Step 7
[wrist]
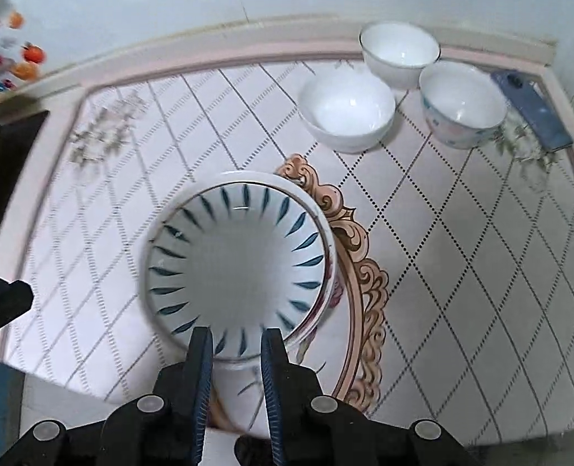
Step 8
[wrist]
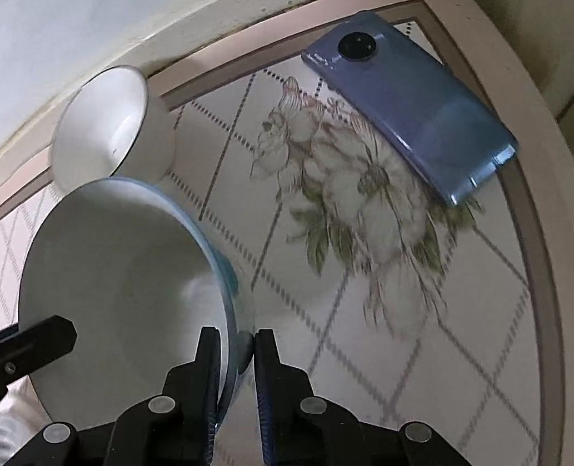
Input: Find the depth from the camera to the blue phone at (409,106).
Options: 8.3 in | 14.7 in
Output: 8.3 in
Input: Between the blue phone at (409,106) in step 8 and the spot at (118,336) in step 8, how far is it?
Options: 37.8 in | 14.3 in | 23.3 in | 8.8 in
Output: 8.8 in
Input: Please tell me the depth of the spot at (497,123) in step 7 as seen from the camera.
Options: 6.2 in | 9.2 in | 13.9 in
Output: 13.9 in
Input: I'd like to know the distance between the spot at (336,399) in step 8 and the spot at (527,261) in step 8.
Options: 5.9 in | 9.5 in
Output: 5.9 in
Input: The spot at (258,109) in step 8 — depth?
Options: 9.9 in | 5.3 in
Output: 9.9 in
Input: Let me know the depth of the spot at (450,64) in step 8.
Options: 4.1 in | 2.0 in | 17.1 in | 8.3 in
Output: 8.3 in
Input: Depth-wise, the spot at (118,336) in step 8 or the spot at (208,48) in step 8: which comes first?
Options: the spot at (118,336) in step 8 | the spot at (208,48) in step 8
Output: the spot at (118,336) in step 8
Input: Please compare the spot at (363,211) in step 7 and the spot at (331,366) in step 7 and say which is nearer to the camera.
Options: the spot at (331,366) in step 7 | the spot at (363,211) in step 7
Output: the spot at (331,366) in step 7
